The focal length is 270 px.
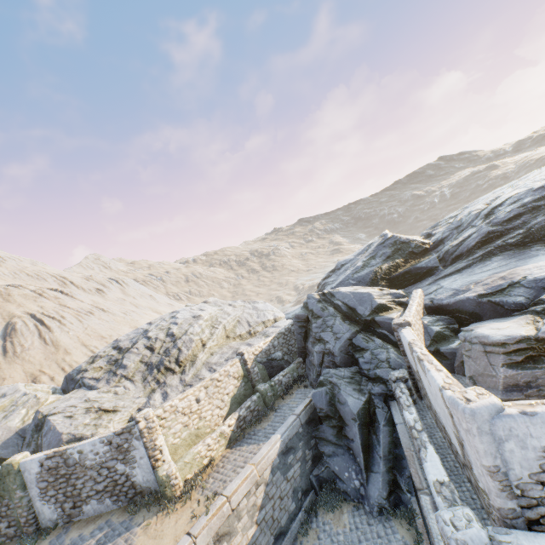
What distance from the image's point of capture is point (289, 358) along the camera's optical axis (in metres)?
18.2

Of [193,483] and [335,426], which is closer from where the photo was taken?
[193,483]

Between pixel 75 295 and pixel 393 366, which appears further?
pixel 75 295

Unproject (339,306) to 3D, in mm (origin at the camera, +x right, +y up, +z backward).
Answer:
(3854, -1988, -15711)

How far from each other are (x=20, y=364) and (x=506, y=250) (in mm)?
50893

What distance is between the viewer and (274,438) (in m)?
11.7

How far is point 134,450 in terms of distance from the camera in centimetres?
1099

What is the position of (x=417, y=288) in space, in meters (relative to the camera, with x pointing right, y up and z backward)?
(9.34, -1.01, -17.53)

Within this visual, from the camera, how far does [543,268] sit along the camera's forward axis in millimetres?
11484

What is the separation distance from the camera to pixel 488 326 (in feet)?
34.0

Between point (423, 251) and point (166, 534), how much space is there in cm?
2154

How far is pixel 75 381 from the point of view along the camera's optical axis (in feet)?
64.2

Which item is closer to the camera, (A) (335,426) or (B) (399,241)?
(A) (335,426)

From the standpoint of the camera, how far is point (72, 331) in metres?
42.6

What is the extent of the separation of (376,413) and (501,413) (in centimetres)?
746

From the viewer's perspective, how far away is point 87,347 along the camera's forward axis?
40.2m

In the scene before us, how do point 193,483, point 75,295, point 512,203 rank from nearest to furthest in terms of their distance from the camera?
point 193,483
point 512,203
point 75,295

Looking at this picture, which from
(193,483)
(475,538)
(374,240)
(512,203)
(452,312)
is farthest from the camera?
(374,240)

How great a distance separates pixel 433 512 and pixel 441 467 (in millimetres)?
1062

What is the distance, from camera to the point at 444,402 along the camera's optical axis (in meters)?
6.12

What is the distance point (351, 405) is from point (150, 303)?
237 feet

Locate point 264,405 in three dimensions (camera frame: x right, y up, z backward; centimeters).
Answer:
(-44, -720, -1472)

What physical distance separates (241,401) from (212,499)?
17.4 feet
